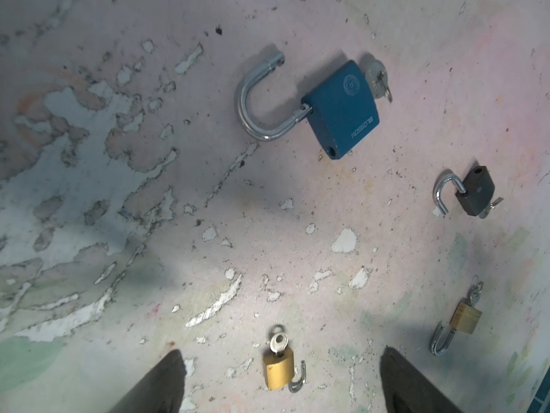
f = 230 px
From the camera's own point of view, is the silver key at column 375, row 76 toward its left or right?
1. left
2. right
2

From the camera's view, if a tape measure were pulled out from the silver key at column 375, row 76 to reach the gripper, which way would it extend, left or right?
1. left
2. right
1

